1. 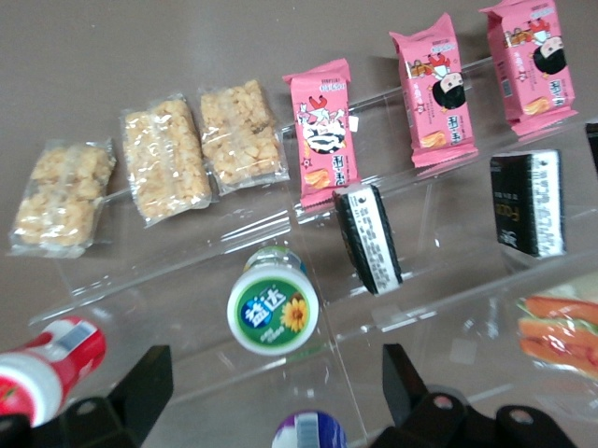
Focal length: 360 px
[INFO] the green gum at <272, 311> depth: 0.216 m
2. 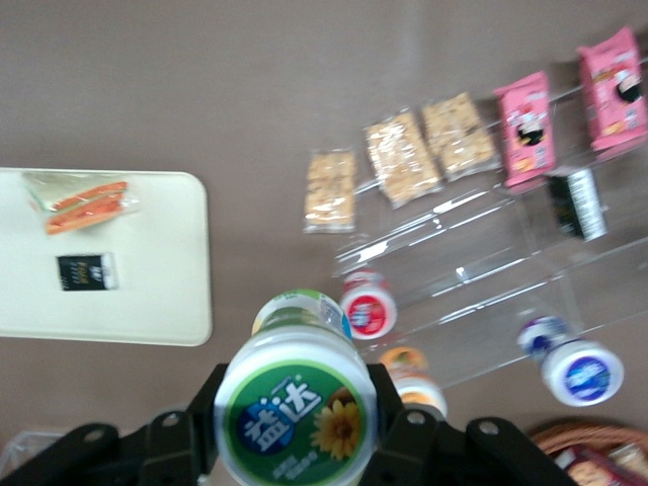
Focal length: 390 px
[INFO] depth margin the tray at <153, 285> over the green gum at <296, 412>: 0.475 m
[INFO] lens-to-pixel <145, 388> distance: 0.636 m
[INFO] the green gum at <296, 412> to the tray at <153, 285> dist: 0.541 m
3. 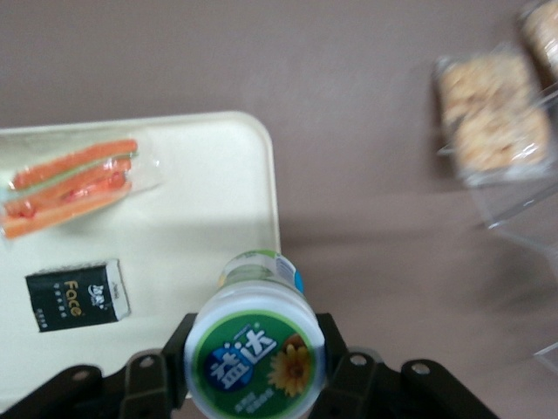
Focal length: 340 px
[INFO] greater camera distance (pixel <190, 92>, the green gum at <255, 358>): pixel <190, 92>
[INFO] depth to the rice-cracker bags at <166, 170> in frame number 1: 0.332 m
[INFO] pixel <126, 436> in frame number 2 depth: 0.104 m
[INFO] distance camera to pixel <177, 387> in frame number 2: 0.632 m
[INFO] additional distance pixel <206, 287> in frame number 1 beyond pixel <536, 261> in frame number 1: 0.126 m
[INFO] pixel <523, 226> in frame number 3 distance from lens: 0.318 m
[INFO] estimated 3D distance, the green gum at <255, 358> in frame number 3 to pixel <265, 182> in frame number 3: 0.201 m
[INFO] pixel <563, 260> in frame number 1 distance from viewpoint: 0.255 m
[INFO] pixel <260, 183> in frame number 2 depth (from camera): 0.559 m
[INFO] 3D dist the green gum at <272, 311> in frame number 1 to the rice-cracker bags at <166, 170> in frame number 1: 0.189 m
